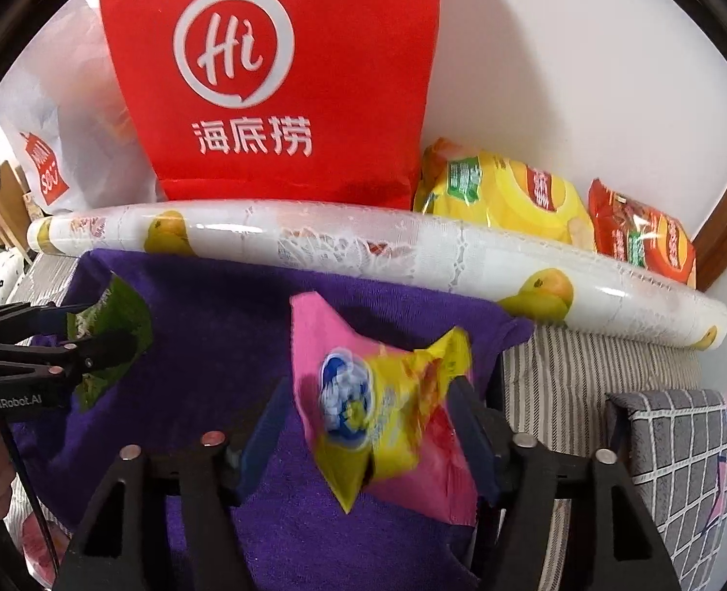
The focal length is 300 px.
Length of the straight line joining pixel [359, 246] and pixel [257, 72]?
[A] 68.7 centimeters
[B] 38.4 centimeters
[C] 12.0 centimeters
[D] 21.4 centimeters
C
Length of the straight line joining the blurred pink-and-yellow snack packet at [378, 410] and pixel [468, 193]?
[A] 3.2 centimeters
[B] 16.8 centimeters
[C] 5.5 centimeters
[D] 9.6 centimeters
B
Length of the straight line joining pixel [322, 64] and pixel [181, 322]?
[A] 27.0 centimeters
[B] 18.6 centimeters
B
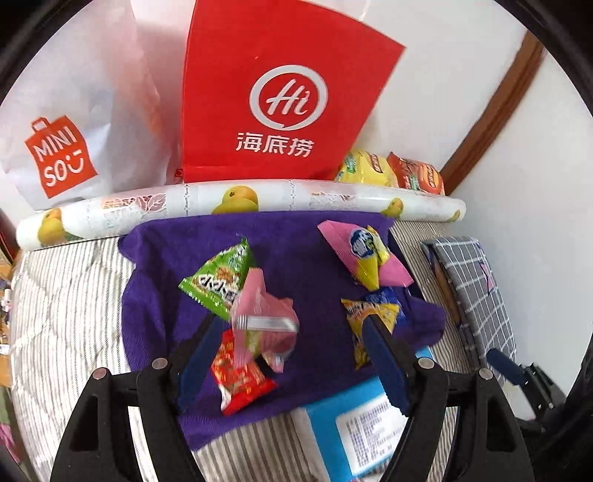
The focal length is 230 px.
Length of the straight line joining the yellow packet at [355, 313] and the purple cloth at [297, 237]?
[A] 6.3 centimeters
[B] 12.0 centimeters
B
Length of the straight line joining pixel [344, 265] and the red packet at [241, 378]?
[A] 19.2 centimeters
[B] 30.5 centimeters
A
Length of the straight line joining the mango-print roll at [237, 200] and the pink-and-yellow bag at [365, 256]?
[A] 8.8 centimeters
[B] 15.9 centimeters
B
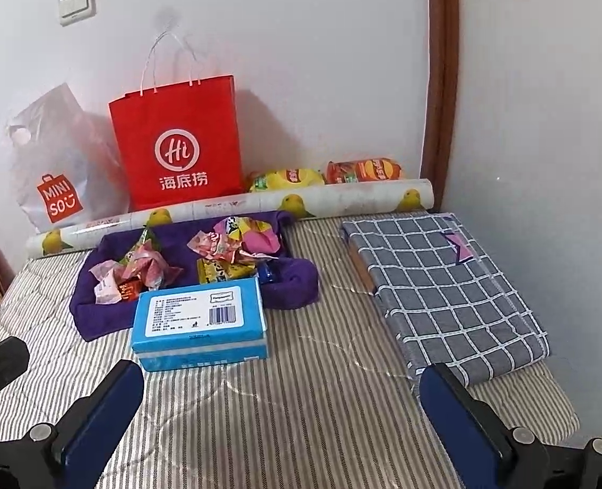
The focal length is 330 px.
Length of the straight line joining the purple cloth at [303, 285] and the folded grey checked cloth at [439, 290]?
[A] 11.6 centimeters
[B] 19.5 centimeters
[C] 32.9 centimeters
B
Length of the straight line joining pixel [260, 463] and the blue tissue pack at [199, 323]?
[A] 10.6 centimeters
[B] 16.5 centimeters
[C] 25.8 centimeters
B
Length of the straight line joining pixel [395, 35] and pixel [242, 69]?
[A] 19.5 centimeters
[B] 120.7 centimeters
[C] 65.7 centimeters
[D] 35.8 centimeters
D
